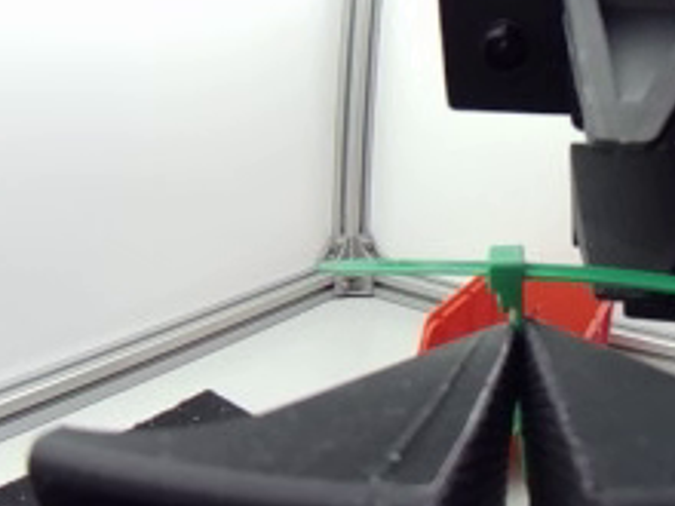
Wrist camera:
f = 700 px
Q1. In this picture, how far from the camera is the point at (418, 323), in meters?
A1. 0.92 m

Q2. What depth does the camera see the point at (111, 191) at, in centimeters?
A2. 73 cm

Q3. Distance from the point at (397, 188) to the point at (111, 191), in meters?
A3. 0.42 m

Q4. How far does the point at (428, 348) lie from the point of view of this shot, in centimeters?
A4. 61 cm

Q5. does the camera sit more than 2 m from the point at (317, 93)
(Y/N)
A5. N

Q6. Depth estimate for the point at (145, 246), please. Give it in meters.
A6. 0.78 m

